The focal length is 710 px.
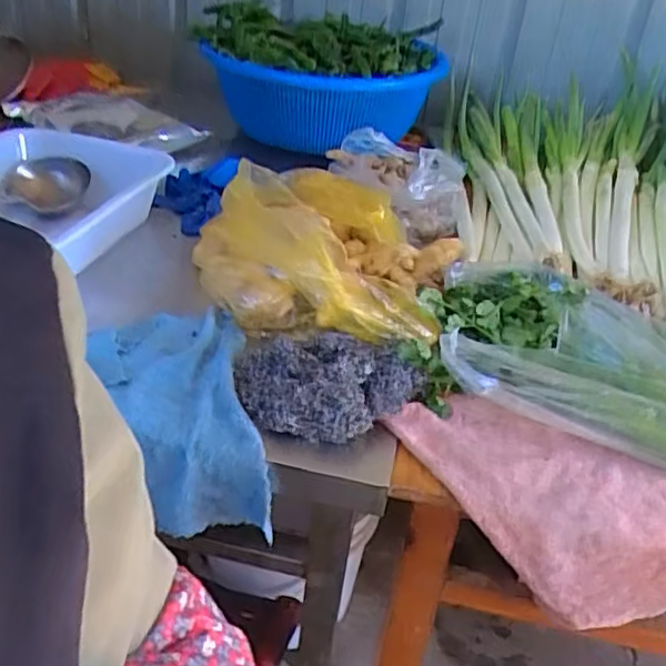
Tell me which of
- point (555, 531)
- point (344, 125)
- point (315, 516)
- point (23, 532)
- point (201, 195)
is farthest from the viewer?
point (344, 125)

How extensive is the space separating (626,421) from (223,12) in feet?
2.94

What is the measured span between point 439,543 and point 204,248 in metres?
0.45

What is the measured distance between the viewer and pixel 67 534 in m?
0.18

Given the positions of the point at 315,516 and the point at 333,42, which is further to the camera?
the point at 333,42

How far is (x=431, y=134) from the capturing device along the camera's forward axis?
4.165ft

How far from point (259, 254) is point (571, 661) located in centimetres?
77.4

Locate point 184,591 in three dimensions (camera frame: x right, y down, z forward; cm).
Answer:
(-6.5, 11.2, 30.8)

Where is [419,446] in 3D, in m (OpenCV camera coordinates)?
(0.077, 0.101, 0.631)

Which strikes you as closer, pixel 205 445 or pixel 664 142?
pixel 205 445

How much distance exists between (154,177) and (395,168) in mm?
355

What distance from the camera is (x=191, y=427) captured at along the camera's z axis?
617mm

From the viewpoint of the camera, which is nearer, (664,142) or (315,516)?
(315,516)

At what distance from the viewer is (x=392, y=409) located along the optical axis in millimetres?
647

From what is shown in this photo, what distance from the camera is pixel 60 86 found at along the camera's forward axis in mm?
1490

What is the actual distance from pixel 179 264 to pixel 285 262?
0.852ft

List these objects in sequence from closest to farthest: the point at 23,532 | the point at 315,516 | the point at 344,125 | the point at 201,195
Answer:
the point at 23,532, the point at 315,516, the point at 201,195, the point at 344,125

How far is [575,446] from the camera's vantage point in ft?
2.11

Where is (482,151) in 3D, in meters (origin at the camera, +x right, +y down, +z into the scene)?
(0.258, -0.314, 1.218)

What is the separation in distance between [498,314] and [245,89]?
617mm

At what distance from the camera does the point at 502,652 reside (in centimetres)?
105.5

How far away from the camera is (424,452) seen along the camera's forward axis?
0.62 metres

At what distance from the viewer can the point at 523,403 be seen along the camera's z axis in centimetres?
64.2
